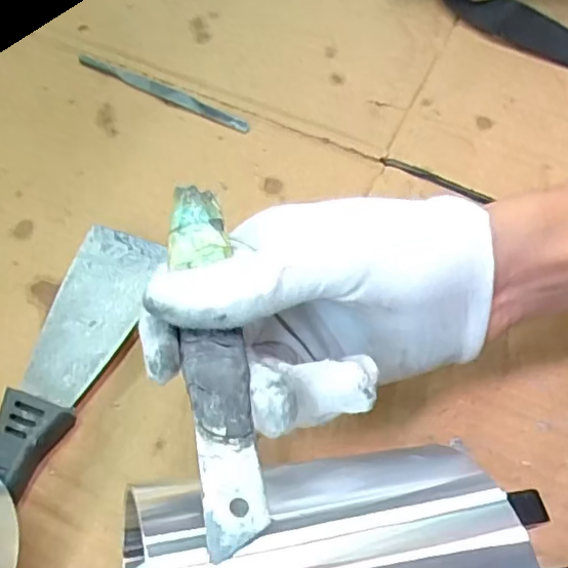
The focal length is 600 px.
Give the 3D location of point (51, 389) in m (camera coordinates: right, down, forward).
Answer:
(-0.105, 0.047, 0.269)

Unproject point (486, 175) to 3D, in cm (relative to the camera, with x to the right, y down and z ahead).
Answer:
(11.6, -6.2, 34.0)

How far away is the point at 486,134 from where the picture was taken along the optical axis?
1.165ft

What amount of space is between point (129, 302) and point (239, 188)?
9.4 centimetres

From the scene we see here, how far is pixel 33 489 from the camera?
0.256 m

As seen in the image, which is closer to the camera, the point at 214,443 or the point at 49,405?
the point at 214,443

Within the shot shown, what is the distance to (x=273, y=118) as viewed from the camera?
0.363 metres

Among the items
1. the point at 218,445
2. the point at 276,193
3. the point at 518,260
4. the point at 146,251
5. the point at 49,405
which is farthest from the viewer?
the point at 276,193

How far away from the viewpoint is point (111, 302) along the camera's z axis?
0.950 feet

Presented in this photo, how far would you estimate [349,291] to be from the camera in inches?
7.84

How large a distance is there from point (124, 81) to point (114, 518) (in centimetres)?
25.9

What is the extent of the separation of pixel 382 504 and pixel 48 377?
6.42 inches

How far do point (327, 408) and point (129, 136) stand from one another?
22.9 centimetres

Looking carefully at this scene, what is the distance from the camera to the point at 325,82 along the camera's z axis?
14.70 inches

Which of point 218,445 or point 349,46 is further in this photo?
point 349,46

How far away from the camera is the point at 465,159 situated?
34.5cm

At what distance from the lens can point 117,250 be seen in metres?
0.304

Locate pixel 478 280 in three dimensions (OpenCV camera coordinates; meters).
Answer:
(0.069, -0.001, 0.213)

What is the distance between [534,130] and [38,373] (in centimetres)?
30.8

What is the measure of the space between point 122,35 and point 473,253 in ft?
0.955

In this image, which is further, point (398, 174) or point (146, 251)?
point (398, 174)

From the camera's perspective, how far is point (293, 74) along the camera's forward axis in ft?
1.233

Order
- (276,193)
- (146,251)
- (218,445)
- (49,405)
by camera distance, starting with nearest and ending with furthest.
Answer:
(218,445) < (49,405) < (146,251) < (276,193)
